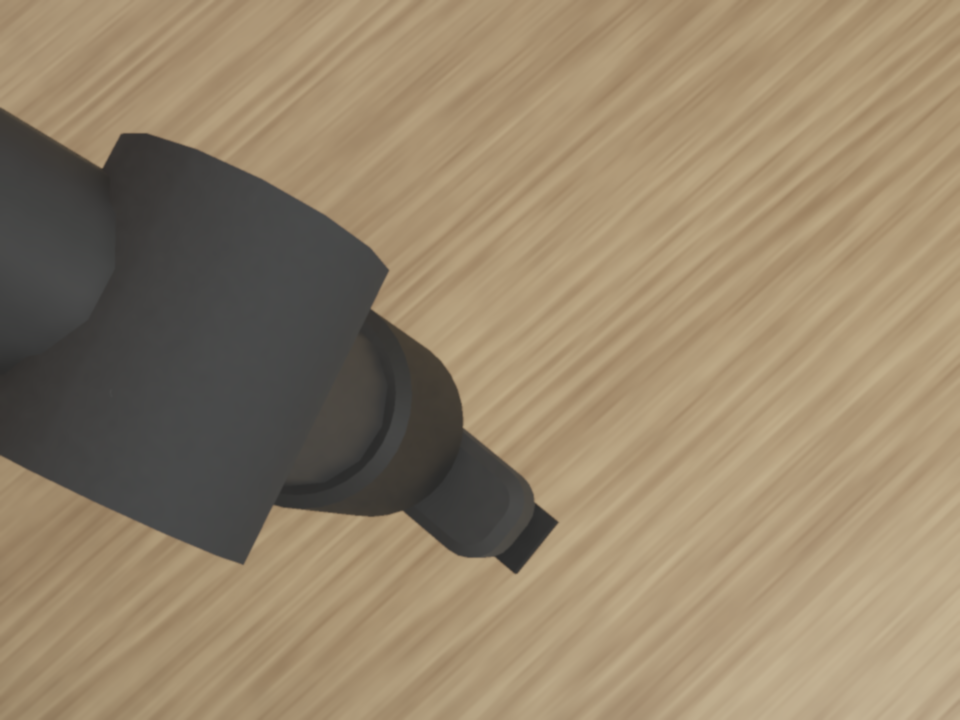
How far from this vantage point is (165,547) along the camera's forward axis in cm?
61.1

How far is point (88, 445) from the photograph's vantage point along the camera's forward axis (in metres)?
0.220

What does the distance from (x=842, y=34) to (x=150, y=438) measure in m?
0.508

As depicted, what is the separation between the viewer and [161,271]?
22.5 centimetres

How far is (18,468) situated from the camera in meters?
0.617

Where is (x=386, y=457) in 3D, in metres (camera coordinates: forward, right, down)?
(0.314, -0.021, 0.022)

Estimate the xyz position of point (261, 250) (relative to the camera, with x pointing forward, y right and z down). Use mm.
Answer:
(228, -35, -18)

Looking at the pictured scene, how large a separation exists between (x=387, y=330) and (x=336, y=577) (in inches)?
12.19

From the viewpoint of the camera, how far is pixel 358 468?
0.313 meters

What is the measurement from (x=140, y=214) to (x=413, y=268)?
15.92 inches

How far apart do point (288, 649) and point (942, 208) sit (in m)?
0.350

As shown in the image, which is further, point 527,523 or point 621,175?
point 621,175

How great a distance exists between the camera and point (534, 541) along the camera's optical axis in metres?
0.403

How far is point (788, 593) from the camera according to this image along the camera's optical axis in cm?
60.7

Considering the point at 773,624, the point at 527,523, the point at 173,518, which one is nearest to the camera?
the point at 173,518

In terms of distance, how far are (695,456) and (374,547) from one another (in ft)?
0.477

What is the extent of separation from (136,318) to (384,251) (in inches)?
16.21

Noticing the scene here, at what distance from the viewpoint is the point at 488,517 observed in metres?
0.377

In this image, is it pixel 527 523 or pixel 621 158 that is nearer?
pixel 527 523

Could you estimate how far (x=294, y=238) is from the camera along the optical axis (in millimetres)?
230

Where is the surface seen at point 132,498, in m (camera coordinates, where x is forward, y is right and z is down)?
(0.221, -0.054, 0.022)

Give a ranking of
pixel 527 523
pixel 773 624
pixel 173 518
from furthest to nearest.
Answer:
1. pixel 773 624
2. pixel 527 523
3. pixel 173 518

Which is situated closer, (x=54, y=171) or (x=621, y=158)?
(x=54, y=171)
